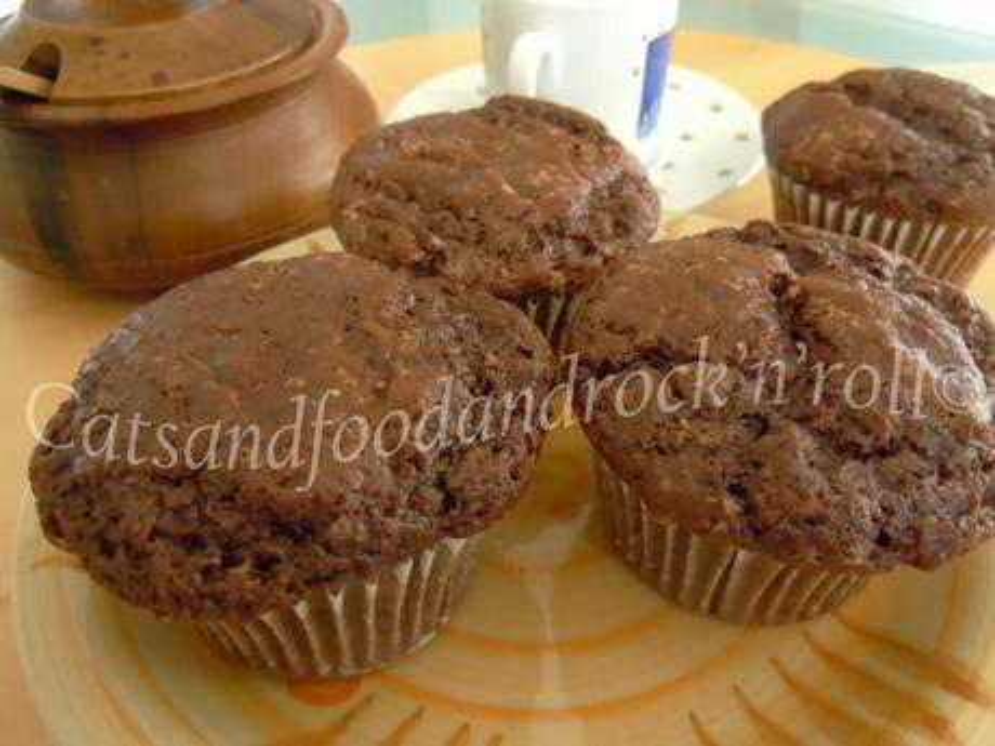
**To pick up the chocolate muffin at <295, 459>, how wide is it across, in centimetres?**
7.9 centimeters

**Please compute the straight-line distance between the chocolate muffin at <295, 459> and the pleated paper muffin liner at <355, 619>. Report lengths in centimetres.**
3.6 centimeters

